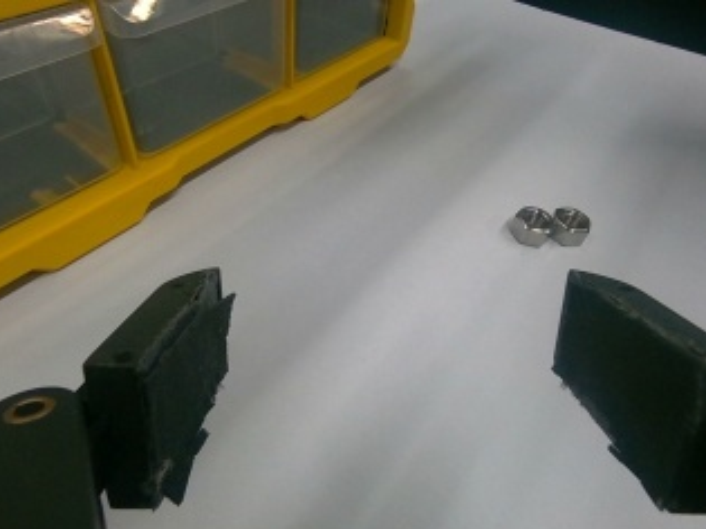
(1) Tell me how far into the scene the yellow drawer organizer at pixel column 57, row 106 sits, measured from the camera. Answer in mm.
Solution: 207
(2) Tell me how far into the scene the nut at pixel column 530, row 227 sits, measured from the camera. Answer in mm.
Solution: 273
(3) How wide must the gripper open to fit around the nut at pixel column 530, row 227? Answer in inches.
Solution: 0.9
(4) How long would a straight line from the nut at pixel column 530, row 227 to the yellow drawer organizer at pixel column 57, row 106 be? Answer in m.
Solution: 0.241
